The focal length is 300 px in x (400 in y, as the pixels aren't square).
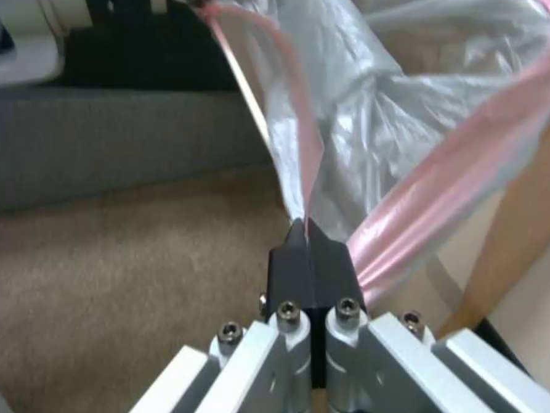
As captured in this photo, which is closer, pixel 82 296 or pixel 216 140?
pixel 82 296

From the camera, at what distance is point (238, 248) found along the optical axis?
656 millimetres

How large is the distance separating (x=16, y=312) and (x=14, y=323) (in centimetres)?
1.5

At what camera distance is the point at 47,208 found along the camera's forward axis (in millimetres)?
605

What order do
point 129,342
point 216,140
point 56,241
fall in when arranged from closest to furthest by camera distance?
point 129,342, point 56,241, point 216,140

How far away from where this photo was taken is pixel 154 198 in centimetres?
68.4

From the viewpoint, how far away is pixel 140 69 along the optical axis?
0.55m

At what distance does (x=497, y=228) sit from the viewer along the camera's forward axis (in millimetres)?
370

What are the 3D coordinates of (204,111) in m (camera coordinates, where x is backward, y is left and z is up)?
(-0.664, 0.156, 0.157)

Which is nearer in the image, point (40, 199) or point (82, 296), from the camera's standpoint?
point (82, 296)

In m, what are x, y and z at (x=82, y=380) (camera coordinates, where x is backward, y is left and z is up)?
(-0.445, 0.285, -0.194)

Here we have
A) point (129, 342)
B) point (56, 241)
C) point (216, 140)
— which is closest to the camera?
point (129, 342)

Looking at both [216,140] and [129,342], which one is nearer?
[129,342]

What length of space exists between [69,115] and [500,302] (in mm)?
909

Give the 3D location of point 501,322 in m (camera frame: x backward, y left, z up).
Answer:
(-0.632, -0.493, -0.190)

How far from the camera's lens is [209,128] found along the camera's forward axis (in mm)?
690

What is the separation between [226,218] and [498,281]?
55.5cm

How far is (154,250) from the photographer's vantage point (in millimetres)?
602

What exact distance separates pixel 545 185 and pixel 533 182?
0.05 meters

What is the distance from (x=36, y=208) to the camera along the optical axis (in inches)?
23.62

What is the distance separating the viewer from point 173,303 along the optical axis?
1.794 ft

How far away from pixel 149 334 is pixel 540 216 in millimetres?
627

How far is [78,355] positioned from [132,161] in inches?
12.07
